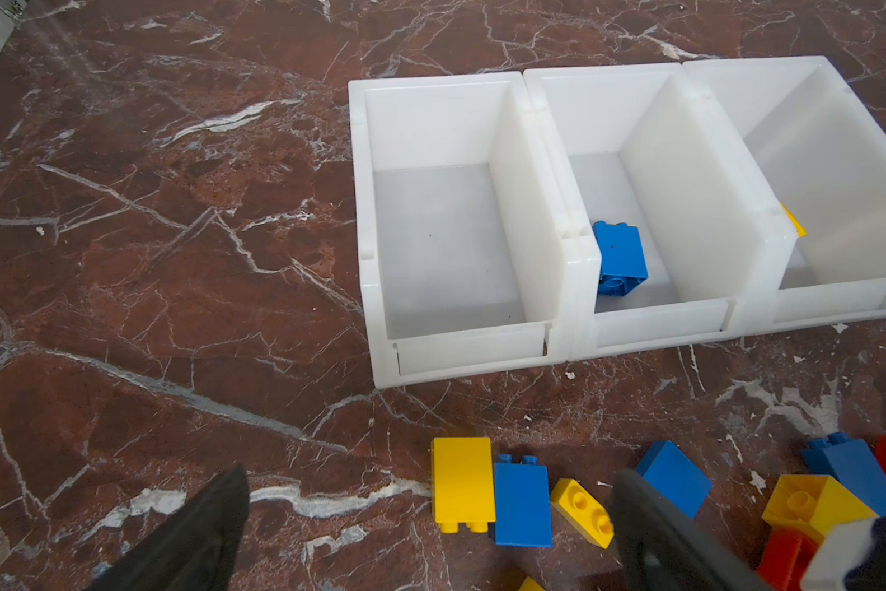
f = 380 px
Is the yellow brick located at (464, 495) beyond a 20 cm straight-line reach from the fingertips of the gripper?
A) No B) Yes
A)
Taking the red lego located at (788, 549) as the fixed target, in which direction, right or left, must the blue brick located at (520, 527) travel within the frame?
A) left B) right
B)
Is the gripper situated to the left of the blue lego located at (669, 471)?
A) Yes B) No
A)
